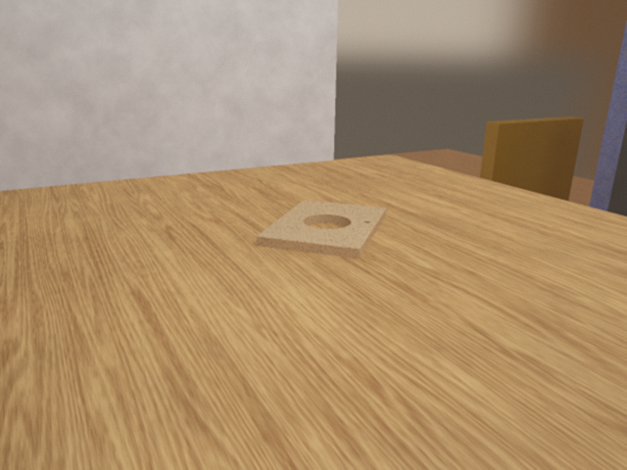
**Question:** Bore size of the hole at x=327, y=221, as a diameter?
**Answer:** 4.5 cm

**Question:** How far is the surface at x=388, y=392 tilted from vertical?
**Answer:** 90 degrees

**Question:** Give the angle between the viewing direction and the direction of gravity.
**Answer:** 71 degrees

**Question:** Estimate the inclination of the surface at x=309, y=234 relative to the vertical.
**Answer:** 90 degrees

